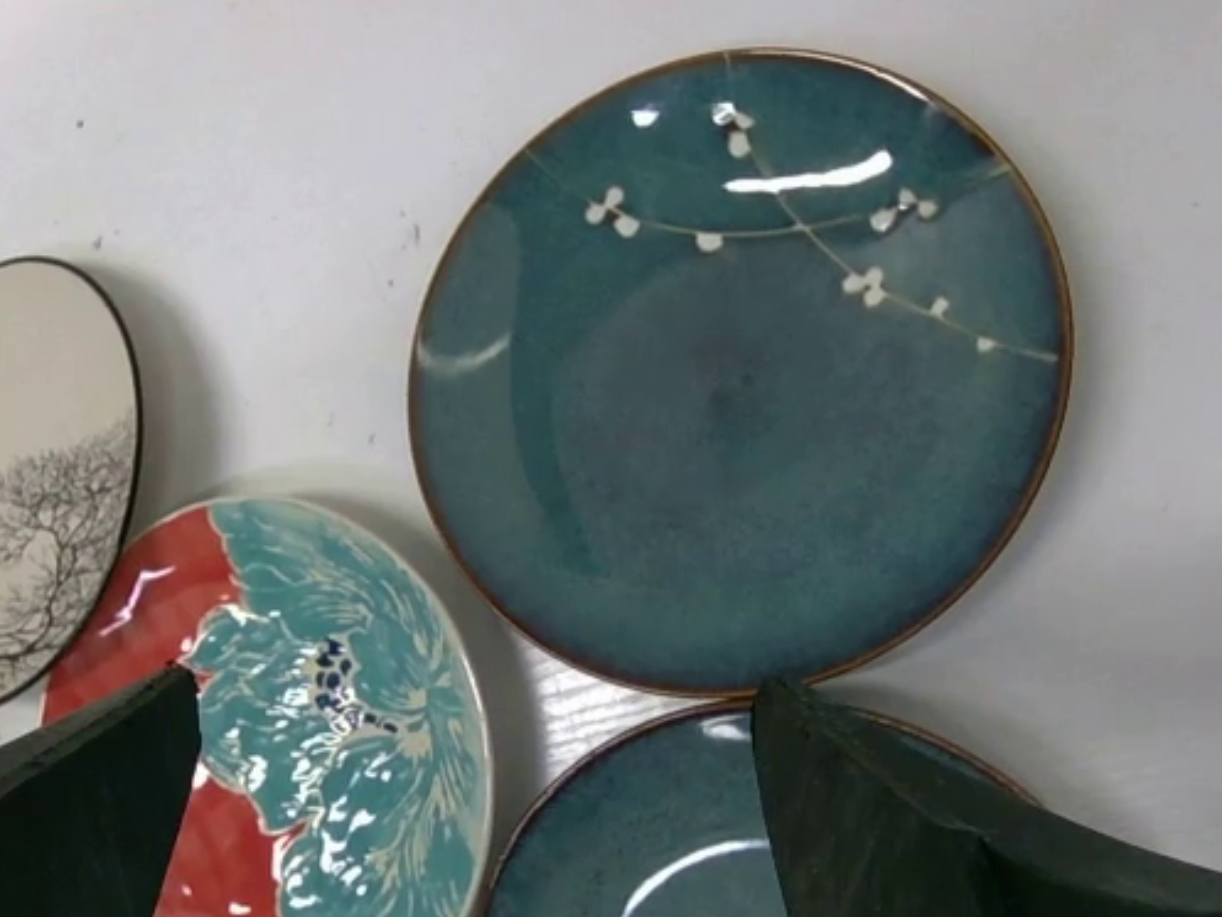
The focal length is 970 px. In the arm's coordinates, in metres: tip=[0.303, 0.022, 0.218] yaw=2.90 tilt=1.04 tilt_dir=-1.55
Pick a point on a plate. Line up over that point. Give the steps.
Plate: at (741, 365)
Where the gripper would land: (717, 688)
Error right in the picture ≈ 0.008 m
Error up in the picture ≈ 0.109 m
Picture right, in the arm's axes = (cos(yaw), sin(yaw)) = (cos(2.90), sin(2.90)) = (-0.971, 0.239)
Picture up, in the arm's axes = (-sin(yaw), cos(yaw)) = (-0.239, -0.971)
Move = error right × picture right + error up × picture up = 0.008 × (-0.971, 0.239) + 0.109 × (-0.239, -0.971) = (-0.034, -0.104) m
New position = tip + move = (0.303, 0.022) + (-0.034, -0.104) = (0.269, -0.082) m
Length of the move = √((-0.034)² + (-0.104)²) = 0.109 m
Already lined up (within 0.02 m)? 0.109 ≥ 0.02, so no
